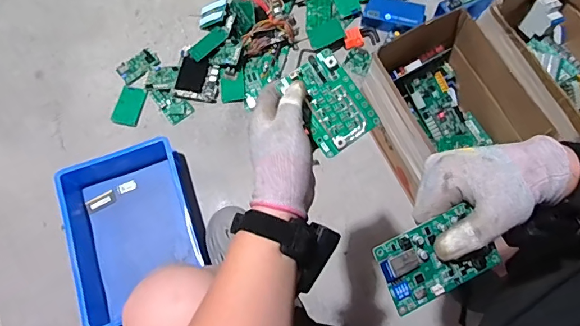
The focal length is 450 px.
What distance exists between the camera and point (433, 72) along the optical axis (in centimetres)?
98.9

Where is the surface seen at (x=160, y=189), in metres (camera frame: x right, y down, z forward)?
(-0.298, 0.061, 1.059)

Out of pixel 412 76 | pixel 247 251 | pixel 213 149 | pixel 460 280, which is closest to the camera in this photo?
pixel 460 280

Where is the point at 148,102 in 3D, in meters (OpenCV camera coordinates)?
(-0.349, -0.150, 1.123)

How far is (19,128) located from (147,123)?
0.322 metres

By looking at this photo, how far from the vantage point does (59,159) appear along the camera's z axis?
1116 millimetres

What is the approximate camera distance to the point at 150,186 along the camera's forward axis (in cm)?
106.6

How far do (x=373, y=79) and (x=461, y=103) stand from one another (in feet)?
0.943

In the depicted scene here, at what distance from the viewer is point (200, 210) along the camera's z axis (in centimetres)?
106.7

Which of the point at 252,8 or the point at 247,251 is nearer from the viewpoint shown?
the point at 247,251

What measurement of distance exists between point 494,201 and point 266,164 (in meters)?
0.201

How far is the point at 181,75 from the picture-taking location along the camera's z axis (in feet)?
3.699

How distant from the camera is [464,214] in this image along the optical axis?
35.9 centimetres

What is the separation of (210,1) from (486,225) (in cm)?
106.0

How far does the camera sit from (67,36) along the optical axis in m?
1.202

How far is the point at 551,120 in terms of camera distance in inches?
31.01

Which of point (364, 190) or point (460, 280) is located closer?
point (460, 280)

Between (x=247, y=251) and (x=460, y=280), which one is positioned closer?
(x=460, y=280)

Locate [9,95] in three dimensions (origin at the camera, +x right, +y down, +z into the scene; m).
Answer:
(-0.707, -0.173, 1.159)

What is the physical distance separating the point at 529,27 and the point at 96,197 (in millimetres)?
1025

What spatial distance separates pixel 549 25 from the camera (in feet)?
2.891

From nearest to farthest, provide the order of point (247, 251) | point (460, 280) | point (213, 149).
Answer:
1. point (460, 280)
2. point (247, 251)
3. point (213, 149)

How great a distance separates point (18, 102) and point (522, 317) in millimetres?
1190
